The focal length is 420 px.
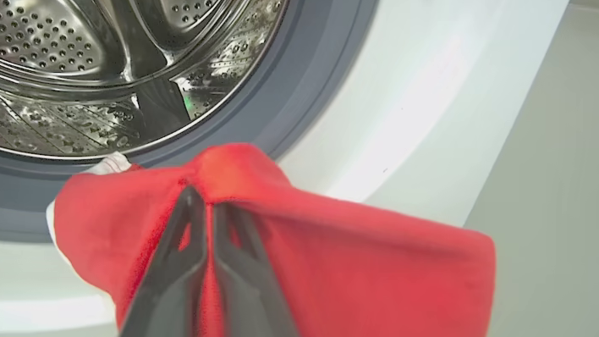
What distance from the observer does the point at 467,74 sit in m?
0.303

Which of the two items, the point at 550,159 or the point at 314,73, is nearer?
the point at 314,73

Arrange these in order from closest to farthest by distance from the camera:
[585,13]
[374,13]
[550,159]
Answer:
[374,13] → [550,159] → [585,13]

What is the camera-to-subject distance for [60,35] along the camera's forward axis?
55.0cm

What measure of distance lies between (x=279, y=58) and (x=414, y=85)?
0.097m

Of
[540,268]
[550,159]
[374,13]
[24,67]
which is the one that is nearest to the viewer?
[374,13]

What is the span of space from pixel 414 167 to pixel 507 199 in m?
0.525

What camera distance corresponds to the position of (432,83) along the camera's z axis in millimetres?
312

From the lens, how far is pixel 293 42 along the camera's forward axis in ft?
0.962

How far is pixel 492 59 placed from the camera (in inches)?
11.95

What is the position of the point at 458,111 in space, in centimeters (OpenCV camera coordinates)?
(11.2, -4.1, 32.4)

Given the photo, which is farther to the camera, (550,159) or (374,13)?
(550,159)

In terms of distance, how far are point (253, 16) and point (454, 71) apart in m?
0.354

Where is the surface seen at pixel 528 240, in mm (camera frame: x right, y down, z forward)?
(359, 115, 732)

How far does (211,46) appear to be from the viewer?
62.8cm

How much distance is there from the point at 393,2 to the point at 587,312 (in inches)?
22.95

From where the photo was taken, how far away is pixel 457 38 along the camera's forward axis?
295 millimetres

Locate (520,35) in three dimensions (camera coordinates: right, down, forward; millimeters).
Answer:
(143, -87, 300)

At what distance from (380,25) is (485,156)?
0.169 metres

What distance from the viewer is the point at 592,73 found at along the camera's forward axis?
43.98 inches

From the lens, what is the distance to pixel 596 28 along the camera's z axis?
4.265ft

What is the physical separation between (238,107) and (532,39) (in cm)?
20.9
